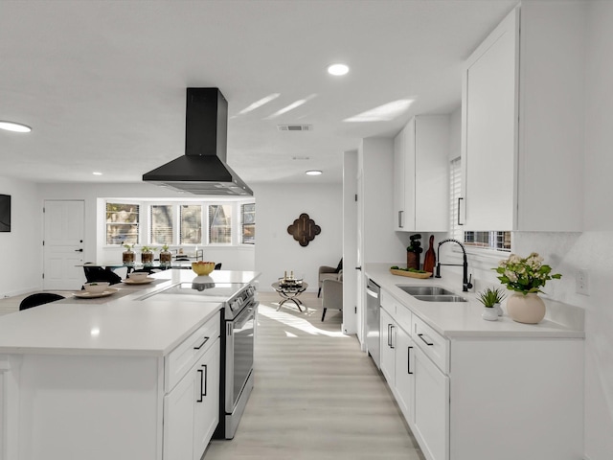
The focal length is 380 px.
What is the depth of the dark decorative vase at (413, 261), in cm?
404.3
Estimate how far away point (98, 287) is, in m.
2.604
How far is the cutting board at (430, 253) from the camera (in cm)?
383.6
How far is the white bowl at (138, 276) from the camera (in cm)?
318.0
